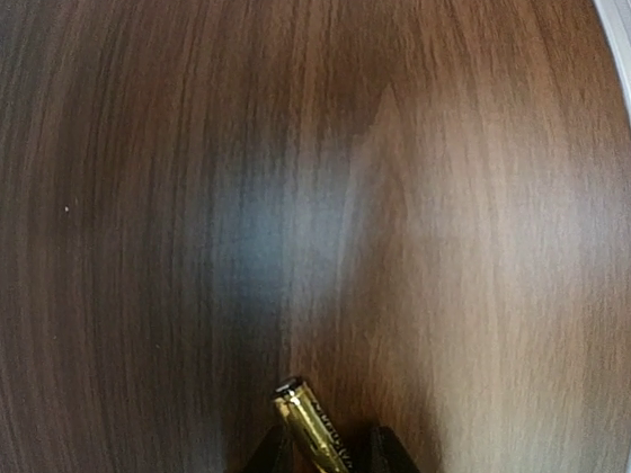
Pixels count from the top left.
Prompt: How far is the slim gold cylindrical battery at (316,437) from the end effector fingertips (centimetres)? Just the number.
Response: 0.5

